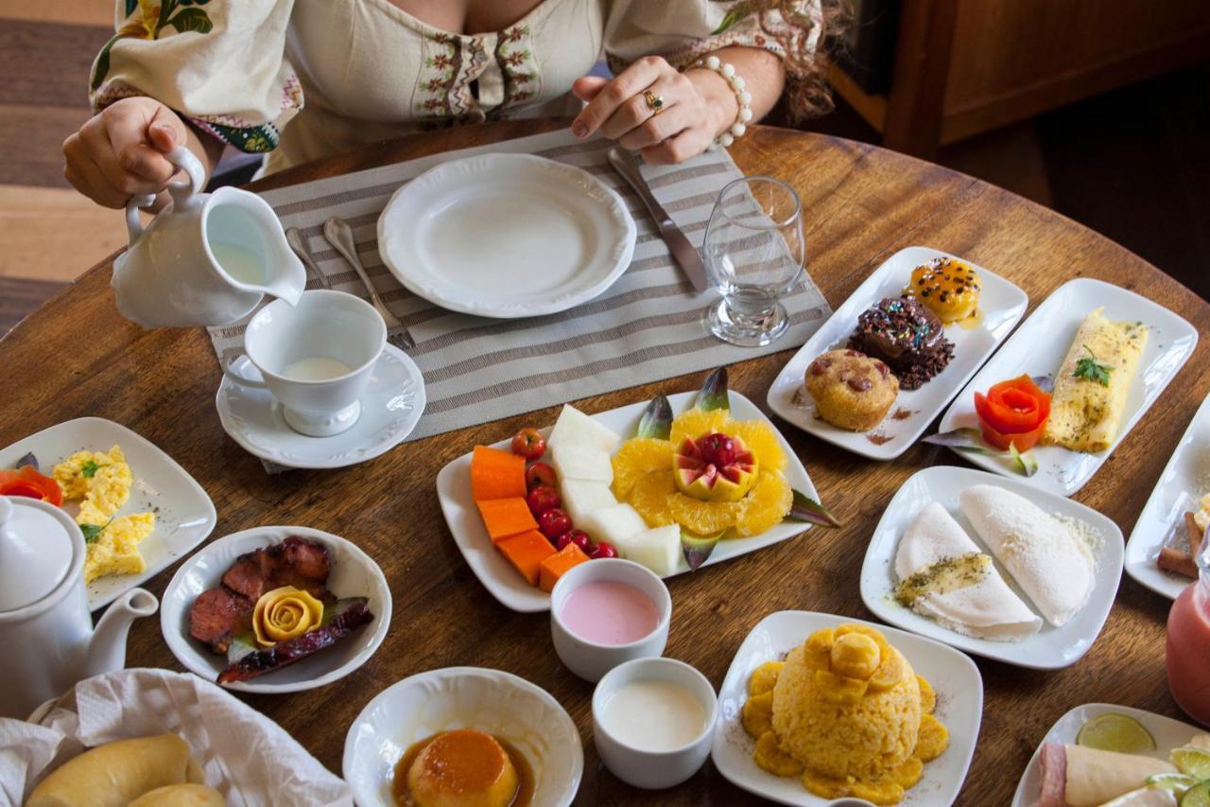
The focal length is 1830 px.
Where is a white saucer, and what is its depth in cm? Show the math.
Location: (333, 451)
Opposite edges: (224, 429), (423, 407)
Size in pixels = √((423 - 224)² + (429 - 407)²) = 200 px
Actual size ≈ 14.9 cm
Distance = focal length × actual size / size in pixels = 1830 × 14.9 / 200 = 136.3 cm
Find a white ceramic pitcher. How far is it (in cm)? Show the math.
Location: (203, 255)
Opposite edges: (113, 271), (285, 244)
Size in pixels = √((285 - 113)² + (271 - 244)²) = 174 px
Actual size ≈ 12.2 cm
Distance = focal length × actual size / size in pixels = 1830 × 12.2 / 174 = 128.3 cm
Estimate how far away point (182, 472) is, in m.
1.323
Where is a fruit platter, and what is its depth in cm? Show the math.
Location: (630, 492)
Opposite edges: (448, 521), (800, 463)
Size in pixels = √((800 - 448)² + (521 - 463)²) = 357 px
Actual size ≈ 25.6 cm
Distance = focal length × actual size / size in pixels = 1830 × 25.6 / 357 = 131.2 cm
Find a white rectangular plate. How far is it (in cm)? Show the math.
Location: (626, 427)
Opposite edges: (455, 535), (800, 463)
Size in pixels = √((800 - 455)² + (535 - 463)²) = 352 px
Actual size ≈ 24.9 cm
Distance = focal length × actual size / size in pixels = 1830 × 24.9 / 352 = 129.5 cm
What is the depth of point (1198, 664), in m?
1.184
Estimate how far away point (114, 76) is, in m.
1.474
